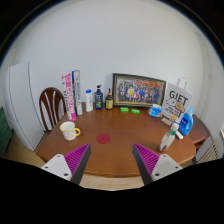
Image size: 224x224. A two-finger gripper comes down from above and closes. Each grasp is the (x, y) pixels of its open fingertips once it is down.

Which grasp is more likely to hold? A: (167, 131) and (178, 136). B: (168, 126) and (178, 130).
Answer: B

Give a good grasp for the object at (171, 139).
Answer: [[170, 125], [176, 134]]

